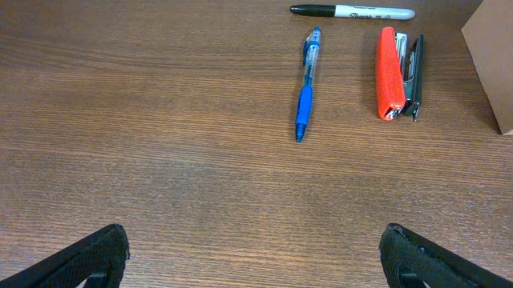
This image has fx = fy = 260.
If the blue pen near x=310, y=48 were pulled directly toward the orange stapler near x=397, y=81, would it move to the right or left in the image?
right
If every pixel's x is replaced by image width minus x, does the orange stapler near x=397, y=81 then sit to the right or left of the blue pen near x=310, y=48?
left
